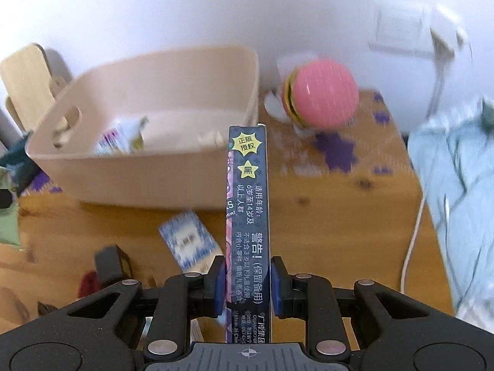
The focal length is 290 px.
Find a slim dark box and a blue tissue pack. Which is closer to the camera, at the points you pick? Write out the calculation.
Slim dark box: at (249, 205), depth ≈ 13.0 cm
Blue tissue pack: at (190, 241), depth ≈ 30.0 cm
Comparison: 13.0 < 30.0
Closer: slim dark box
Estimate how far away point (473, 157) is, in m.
0.375
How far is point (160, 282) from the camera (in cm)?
29.8
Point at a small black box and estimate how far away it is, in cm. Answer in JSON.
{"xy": [109, 262], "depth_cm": 28.1}
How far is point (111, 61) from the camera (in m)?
0.386
